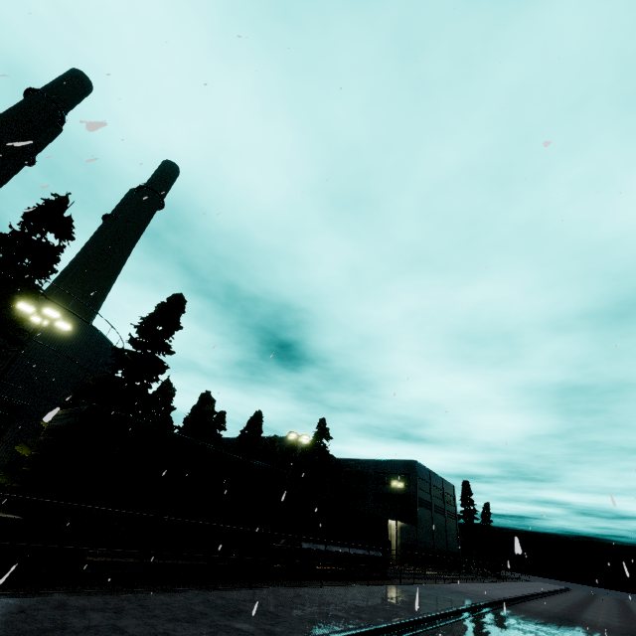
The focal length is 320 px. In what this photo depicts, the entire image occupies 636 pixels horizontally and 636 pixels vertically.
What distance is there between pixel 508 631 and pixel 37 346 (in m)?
32.0

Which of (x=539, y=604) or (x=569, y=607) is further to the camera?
(x=569, y=607)

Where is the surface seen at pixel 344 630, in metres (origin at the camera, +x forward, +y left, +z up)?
(9.50, -0.79, -9.34)

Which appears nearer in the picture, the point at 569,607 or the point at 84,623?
the point at 84,623

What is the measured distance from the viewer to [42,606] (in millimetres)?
7441

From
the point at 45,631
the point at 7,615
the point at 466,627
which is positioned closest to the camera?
the point at 45,631

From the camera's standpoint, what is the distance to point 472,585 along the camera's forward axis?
32.1 meters

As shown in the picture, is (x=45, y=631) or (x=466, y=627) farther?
(x=466, y=627)

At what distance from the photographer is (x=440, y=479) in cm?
6600

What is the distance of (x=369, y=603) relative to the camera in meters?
14.3

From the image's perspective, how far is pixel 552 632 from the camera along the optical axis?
54.0 feet

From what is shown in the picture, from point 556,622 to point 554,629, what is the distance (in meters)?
3.72

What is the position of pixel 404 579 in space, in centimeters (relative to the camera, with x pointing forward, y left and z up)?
(2662, -728, -2192)

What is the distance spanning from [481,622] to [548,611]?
14627 mm

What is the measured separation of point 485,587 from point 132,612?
125ft

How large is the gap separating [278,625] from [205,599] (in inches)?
117

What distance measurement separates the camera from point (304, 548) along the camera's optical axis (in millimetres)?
18266

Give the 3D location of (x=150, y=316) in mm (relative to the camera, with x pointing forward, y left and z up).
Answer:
(25406, 13378, 119)

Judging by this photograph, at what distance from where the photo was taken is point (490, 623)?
1609 cm

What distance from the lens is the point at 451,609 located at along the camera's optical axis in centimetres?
1622

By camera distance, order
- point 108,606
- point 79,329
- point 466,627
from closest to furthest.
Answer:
point 108,606
point 466,627
point 79,329

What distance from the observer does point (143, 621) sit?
24.9 ft

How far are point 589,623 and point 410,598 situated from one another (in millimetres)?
15137
